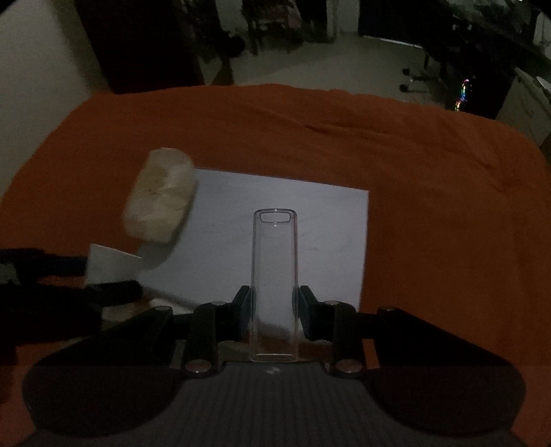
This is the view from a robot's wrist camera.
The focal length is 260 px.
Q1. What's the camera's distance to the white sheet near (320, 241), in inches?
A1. 16 in.

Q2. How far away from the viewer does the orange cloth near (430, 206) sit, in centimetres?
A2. 44 cm.

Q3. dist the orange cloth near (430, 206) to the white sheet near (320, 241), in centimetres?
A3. 24 cm.

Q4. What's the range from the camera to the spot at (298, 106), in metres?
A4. 0.64 m.

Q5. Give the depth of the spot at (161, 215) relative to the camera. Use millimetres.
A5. 391 mm.

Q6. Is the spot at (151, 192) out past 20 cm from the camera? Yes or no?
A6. Yes.

